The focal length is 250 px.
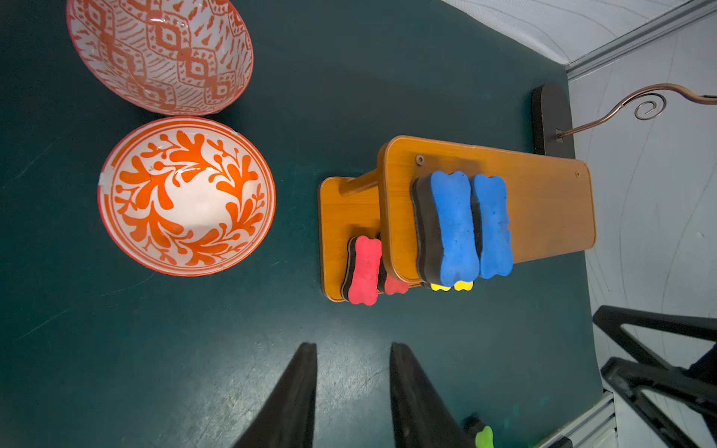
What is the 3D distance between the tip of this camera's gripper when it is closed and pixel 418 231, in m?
0.099

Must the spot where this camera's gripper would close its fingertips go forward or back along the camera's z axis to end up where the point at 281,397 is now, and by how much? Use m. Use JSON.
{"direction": "back", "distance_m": 0.028}

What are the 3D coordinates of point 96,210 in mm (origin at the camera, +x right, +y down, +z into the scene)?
(-213, -5, 207)

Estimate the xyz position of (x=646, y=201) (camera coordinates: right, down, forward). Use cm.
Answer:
(60.5, -3.0, 51.8)

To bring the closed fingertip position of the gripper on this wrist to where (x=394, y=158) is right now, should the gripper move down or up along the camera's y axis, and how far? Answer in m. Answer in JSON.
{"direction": "up", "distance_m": 0.088}

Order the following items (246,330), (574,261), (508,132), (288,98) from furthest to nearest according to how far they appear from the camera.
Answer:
(574,261) → (508,132) → (288,98) → (246,330)

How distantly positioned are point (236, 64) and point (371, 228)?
213 mm

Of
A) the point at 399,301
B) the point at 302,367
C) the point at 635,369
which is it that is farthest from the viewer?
the point at 399,301

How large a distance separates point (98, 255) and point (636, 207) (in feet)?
2.854

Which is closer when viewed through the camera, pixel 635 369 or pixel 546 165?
pixel 635 369

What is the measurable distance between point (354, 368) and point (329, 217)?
0.170 m

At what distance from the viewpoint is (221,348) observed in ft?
0.785

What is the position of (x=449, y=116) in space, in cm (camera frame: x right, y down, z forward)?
(15.5, -15.2, 40.7)

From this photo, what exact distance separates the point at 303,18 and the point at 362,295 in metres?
0.316

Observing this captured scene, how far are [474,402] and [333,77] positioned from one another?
0.482 metres

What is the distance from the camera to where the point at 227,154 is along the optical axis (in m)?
0.225

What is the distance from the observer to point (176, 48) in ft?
0.762

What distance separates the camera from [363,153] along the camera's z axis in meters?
0.328

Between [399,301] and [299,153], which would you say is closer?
[299,153]

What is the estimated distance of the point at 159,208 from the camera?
0.211 meters

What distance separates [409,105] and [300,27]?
6.79 inches

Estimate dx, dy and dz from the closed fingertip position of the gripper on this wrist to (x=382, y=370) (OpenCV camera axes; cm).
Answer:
(3.6, 13.0, 21.9)

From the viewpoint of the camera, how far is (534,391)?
44.8cm

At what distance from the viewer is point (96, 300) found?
0.203 m

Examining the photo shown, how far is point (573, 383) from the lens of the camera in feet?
1.665

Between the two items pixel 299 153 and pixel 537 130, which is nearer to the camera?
pixel 299 153

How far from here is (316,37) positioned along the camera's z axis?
0.311 m
